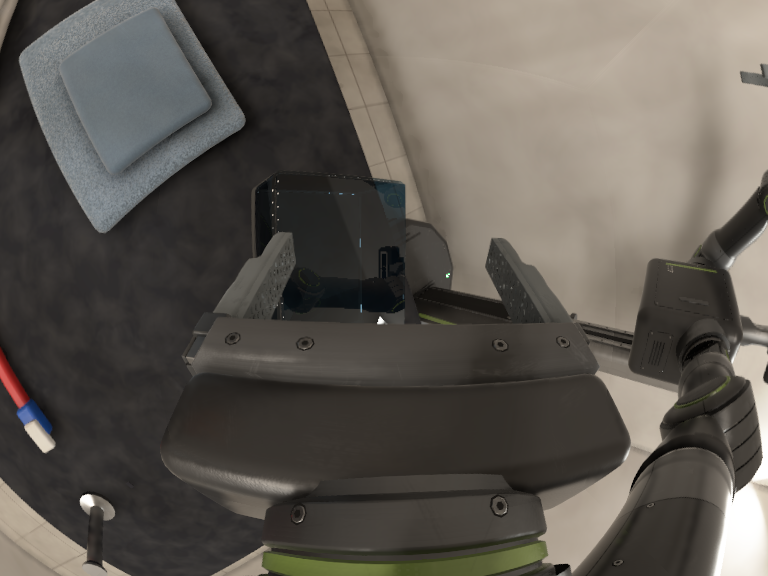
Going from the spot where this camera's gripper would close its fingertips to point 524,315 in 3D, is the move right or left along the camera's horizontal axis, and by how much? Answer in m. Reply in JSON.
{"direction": "right", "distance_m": 0.056}

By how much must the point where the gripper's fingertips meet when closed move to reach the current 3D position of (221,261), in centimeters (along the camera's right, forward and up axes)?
(-22.0, 18.7, 1.3)

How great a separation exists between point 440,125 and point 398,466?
1.392 m

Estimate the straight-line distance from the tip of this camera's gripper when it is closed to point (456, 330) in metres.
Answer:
0.093

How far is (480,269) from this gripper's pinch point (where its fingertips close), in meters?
1.404

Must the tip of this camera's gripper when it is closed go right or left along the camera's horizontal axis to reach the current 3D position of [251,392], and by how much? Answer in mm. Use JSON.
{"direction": "left", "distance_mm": 34}

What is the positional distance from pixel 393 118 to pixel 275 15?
115.7 centimetres

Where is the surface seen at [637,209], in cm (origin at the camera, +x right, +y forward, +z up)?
(86.8, 72.2, 26.9)

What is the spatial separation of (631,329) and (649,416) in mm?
563

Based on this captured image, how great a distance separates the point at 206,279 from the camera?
13.37 inches

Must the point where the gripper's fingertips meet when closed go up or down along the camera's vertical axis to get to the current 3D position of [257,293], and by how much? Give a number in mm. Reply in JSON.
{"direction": "down", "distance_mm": 24}

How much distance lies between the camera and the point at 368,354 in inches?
2.74

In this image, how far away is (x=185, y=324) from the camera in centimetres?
32.8

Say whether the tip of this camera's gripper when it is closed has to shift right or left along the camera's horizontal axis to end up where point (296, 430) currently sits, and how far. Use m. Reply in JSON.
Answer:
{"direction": "left", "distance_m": 0.022}

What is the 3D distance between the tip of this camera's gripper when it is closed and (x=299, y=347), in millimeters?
102

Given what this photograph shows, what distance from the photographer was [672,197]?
59.5 centimetres

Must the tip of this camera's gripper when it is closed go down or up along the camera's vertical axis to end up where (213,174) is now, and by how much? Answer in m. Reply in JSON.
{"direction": "up", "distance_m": 0.126}

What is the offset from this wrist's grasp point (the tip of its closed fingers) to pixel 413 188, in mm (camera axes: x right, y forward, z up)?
(152, 1339, 506)

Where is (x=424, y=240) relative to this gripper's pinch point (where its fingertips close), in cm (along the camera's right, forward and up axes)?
(16.9, 108.2, 18.2)

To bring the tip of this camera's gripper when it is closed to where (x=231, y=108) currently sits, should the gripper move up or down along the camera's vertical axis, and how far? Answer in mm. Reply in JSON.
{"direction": "up", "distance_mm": 205}
